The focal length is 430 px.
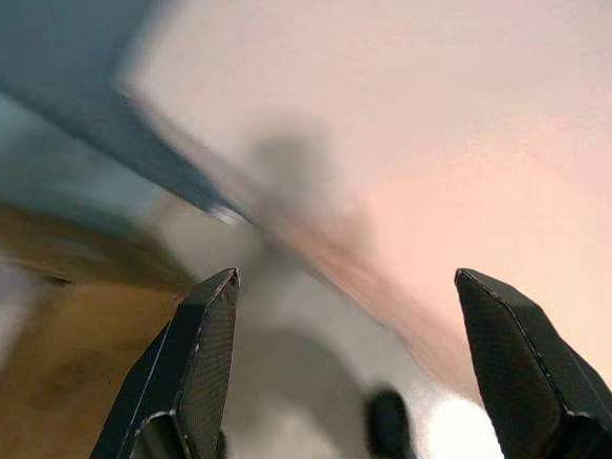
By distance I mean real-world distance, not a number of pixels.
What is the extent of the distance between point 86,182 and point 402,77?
78.8 centimetres

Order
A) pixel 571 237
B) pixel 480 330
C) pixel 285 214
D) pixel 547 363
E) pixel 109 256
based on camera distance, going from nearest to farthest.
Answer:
1. pixel 547 363
2. pixel 480 330
3. pixel 571 237
4. pixel 285 214
5. pixel 109 256

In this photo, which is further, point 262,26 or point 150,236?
point 150,236

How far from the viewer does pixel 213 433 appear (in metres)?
0.085

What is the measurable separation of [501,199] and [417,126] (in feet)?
0.258

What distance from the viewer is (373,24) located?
0.338m

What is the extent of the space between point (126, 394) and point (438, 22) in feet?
1.113

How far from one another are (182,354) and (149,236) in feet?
2.757

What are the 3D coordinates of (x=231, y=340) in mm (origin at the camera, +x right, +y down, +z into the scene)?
(-19, 27, 104)

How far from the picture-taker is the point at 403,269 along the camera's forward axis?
290mm

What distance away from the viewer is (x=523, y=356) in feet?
0.257

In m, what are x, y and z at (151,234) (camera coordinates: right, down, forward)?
(-0.314, 0.010, 0.859)

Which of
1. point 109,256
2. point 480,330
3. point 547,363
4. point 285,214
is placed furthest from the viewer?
point 109,256

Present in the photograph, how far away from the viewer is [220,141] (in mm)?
359

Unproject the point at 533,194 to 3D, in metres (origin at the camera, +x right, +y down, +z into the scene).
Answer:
(0.147, -0.023, 0.269)

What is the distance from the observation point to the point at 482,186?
0.279 metres

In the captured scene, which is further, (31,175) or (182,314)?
(31,175)

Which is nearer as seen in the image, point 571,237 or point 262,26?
point 571,237

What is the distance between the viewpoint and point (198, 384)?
3.05 inches

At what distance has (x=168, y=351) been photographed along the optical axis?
7.8 centimetres

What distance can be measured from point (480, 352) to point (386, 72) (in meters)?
0.272

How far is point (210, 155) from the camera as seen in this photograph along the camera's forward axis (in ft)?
1.196

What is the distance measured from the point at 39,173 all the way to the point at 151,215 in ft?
0.821
